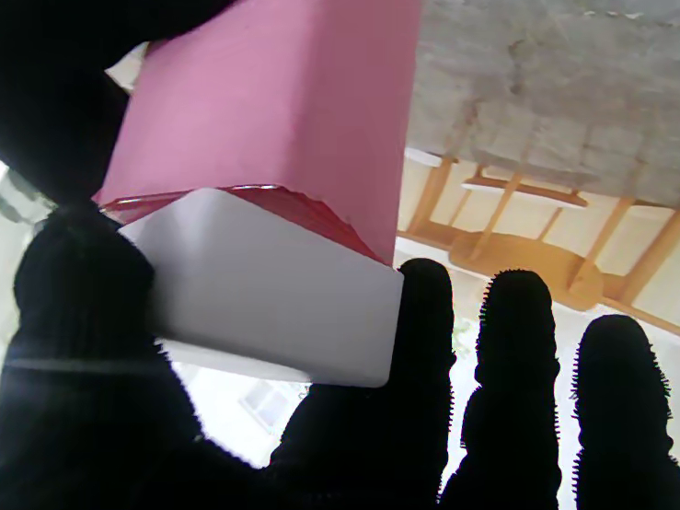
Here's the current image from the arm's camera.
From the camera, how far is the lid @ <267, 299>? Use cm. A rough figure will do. 9
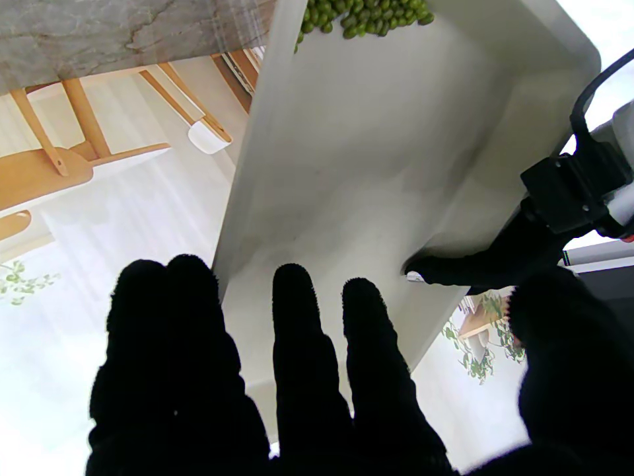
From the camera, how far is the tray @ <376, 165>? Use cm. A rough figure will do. 23
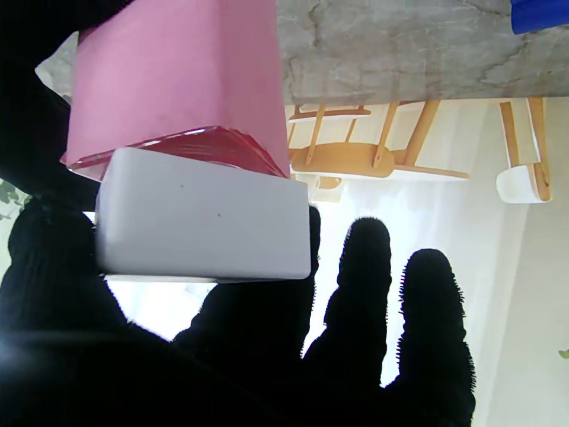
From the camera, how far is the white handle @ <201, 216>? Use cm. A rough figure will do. 8
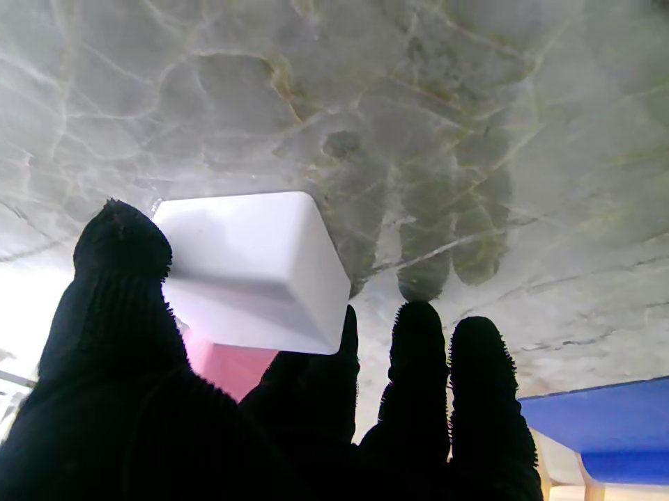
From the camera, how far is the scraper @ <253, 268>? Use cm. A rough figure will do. 10
